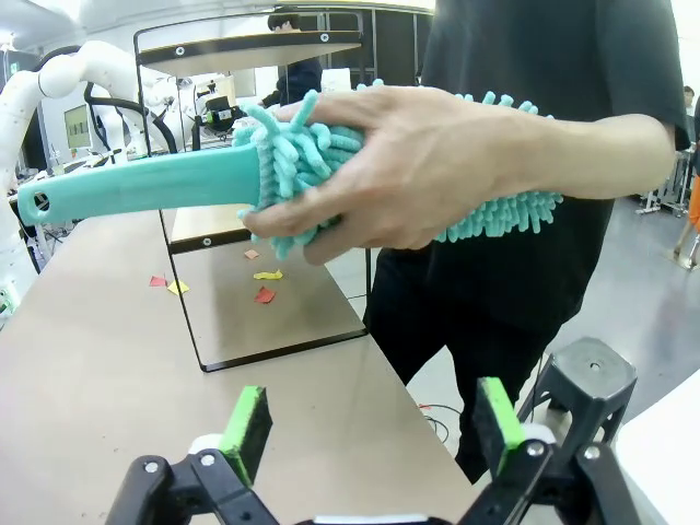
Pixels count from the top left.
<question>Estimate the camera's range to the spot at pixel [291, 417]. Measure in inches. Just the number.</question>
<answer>15.2</answer>
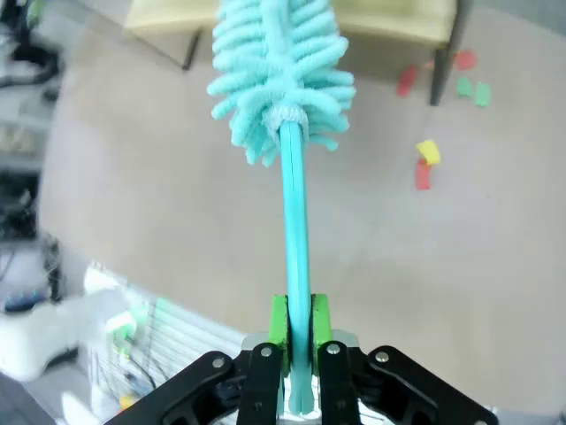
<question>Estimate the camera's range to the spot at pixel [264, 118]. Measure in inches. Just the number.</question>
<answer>5.6</answer>
